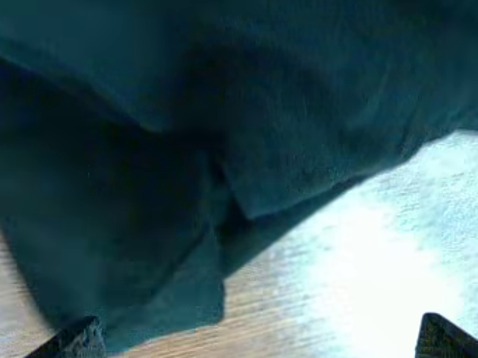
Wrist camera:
Q: What's the along-axis gap between the gripper tips and the garment located at <161, 79>?
(A) 0.09 meters (B) 0.04 meters (C) 0.06 meters
A: C
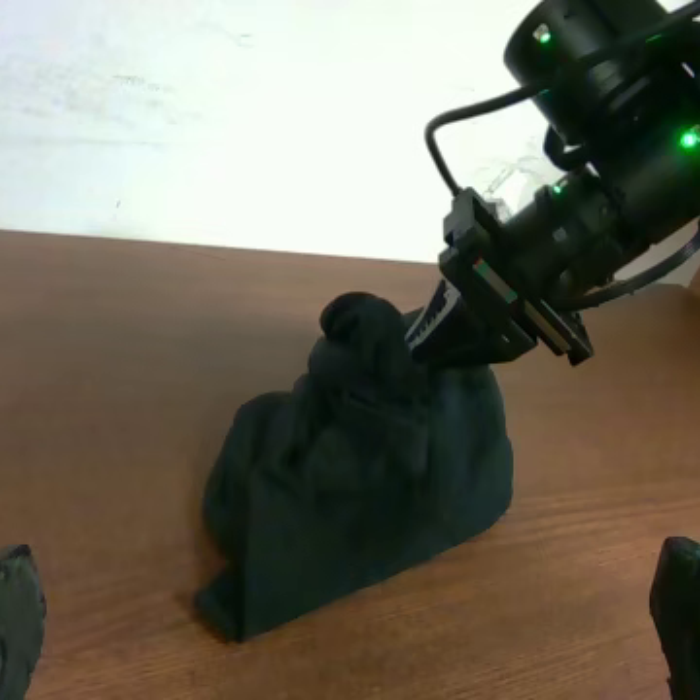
Q: What's the along-axis gap between the gripper tips and the cloth located at <360, 479>?
(A) 0.21 meters (B) 0.37 meters
A: A
